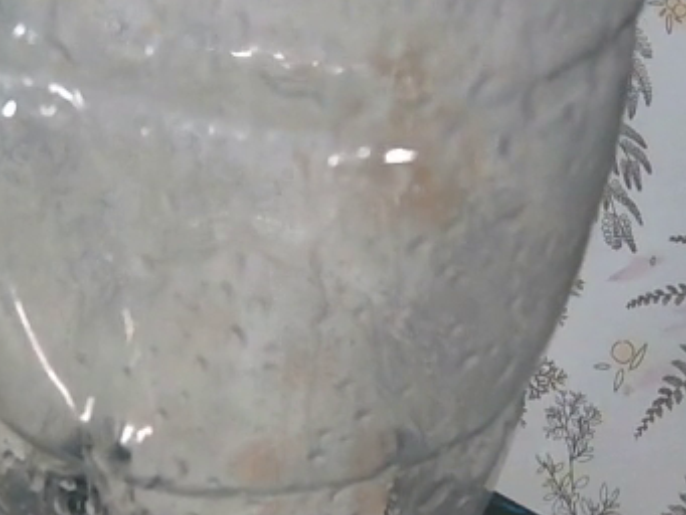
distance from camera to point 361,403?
6.4 centimetres
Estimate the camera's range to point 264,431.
6.1 centimetres
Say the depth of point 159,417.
5.9 centimetres
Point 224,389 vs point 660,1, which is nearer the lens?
point 224,389
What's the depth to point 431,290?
6.4 centimetres
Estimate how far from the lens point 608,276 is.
27.7 centimetres
